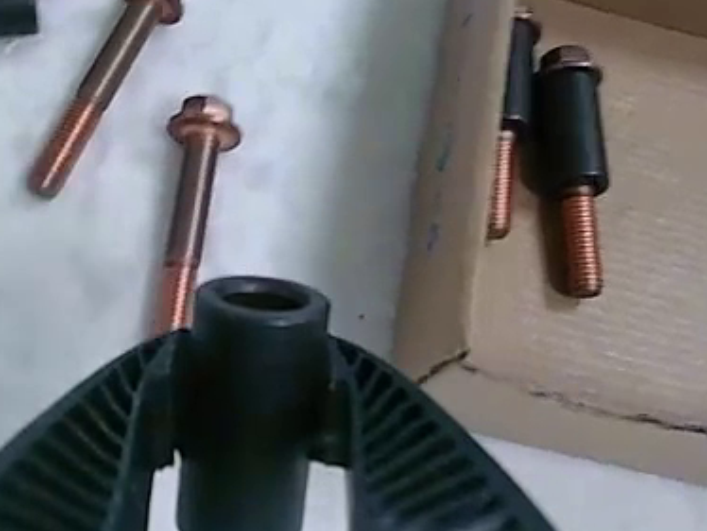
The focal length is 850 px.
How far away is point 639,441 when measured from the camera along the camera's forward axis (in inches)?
7.89

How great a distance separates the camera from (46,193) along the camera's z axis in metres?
0.217

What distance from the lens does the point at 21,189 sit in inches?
8.69

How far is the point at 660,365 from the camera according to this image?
0.781 feet

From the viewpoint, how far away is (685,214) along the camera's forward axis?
0.259 m

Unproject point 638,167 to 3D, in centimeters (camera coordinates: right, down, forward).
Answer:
(8.5, -3.0, 26.3)

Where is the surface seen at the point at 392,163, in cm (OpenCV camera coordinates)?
(1.1, -3.0, 24.8)

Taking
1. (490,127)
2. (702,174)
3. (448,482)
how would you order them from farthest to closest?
(702,174) > (490,127) > (448,482)

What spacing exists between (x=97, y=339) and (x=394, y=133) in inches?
4.10

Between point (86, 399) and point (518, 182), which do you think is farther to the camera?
point (518, 182)

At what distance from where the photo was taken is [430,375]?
187 mm

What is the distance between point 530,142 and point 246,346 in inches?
6.32

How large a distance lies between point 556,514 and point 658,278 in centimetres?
7.5

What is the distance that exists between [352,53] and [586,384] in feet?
0.387

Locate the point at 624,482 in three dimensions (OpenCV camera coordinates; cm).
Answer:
(6.8, 5.5, 22.5)

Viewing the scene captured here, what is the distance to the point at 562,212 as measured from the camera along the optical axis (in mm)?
243

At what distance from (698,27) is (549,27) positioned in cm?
5.0

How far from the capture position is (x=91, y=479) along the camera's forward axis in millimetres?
96

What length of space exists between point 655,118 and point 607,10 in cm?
4.0

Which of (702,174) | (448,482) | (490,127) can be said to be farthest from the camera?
(702,174)

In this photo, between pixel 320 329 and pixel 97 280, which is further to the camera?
pixel 97 280

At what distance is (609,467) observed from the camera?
226 millimetres

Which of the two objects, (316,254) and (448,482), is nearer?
(448,482)
